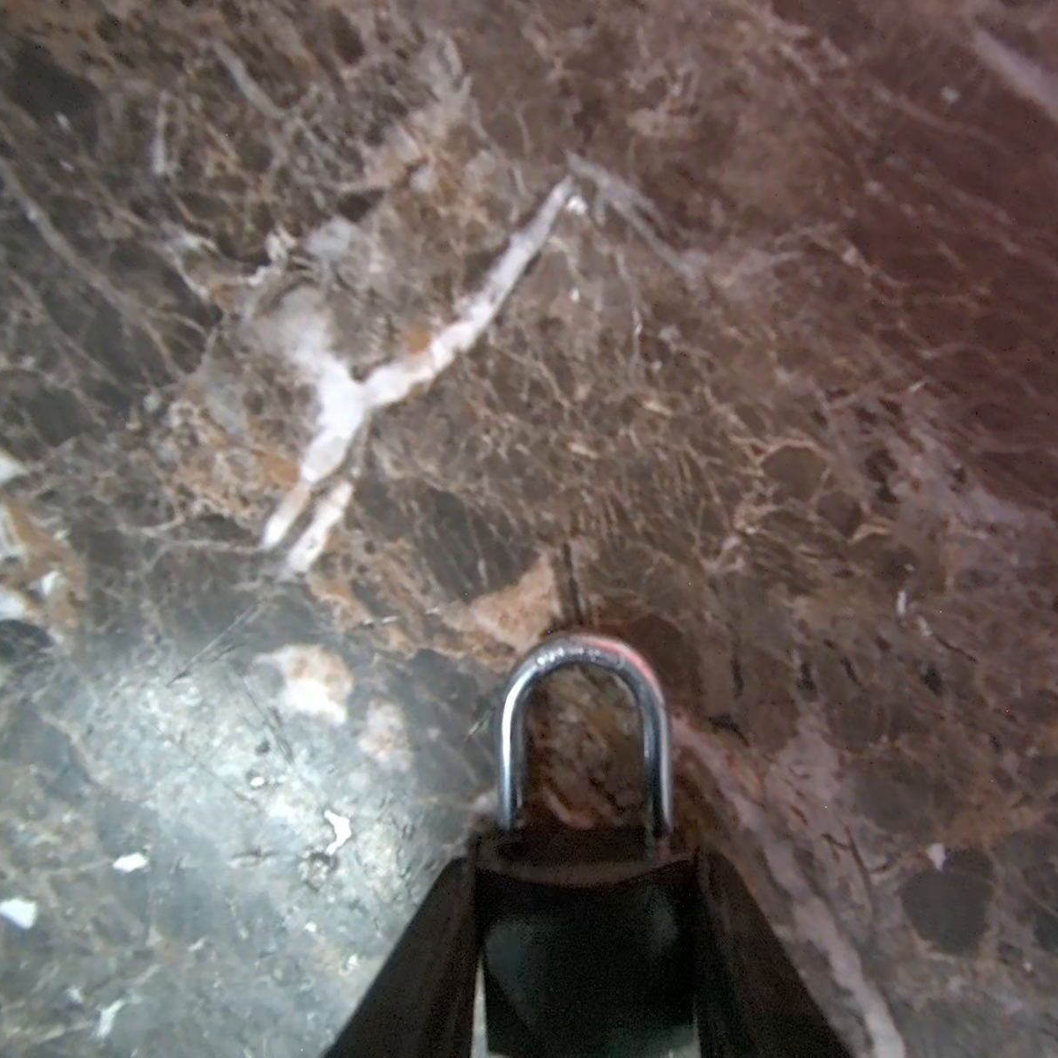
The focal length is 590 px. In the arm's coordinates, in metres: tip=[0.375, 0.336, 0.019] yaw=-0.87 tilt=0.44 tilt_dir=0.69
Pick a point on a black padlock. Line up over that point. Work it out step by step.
Black padlock: pixel (620, 942)
Going straight down, the gripper lands at: (574, 887)
Gap right in the image ≈ 0.006 m
Gap up in the image ≈ -0.001 m
Image right, in the arm's axes = (cos(yaw), sin(yaw)) = (cos(-0.87), sin(-0.87)) = (0.645, -0.764)
Image up, in the arm's axes = (-sin(yaw), cos(yaw)) = (0.764, 0.645)
Move = gap right × image right + gap up × image up = 0.006 × (0.645, -0.764) + (-0.001) × (0.764, 0.645) = (0.003, -0.005) m
New position = tip + move = (0.375, 0.336) + (0.003, -0.005) = (0.378, 0.331) m
Distance to move = √(0.003² + (-0.005)²) = 0.006 m
Lined up to begin with (within 0.02 m)? 0.006 < 0.02, so yes
